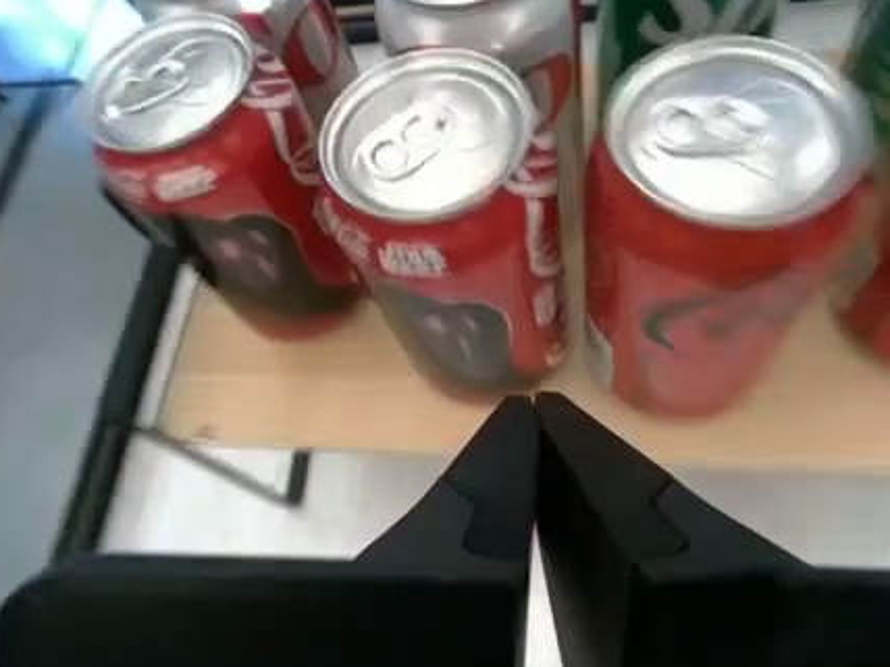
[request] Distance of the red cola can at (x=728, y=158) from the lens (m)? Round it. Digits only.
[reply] 0.14
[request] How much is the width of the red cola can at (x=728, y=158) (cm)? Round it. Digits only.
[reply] 6
